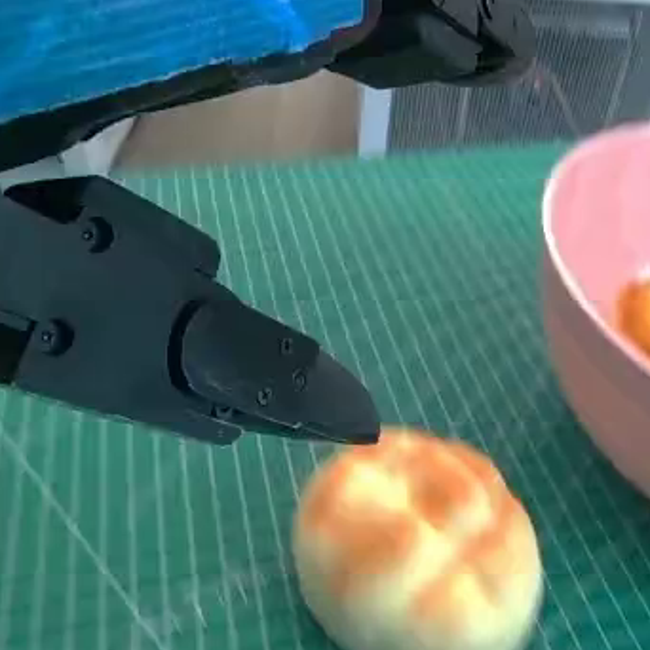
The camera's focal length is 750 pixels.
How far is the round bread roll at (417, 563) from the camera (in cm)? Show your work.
Real size ≈ 7.1 cm
Endpoints: (313, 614), (525, 511)
Apparent size = √((525 - 313)² + (614 - 511)²) = 236 px
Distance from the camera = focal length · real size / apparent size = 750 · 7.1 / 236 = 22.6 cm
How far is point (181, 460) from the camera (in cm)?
27.9
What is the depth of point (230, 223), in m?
0.40
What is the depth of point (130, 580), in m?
0.24
